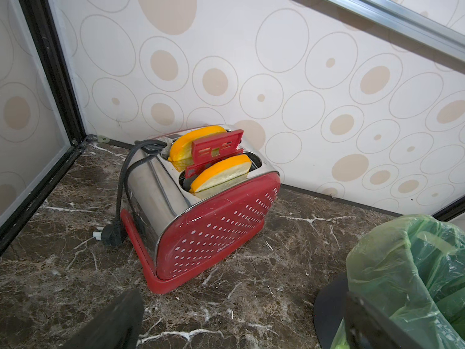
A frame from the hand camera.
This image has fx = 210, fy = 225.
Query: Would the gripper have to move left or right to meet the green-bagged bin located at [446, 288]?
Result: Right, I think.
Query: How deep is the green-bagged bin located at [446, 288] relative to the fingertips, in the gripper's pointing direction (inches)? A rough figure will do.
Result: The green-bagged bin located at [446, 288] is 7 inches ahead.
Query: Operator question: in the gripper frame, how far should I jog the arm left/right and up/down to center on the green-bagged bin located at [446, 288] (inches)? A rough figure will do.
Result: The sideways and vertical offset from the gripper's axis to the green-bagged bin located at [446, 288] is 13 inches to the right and 8 inches down.
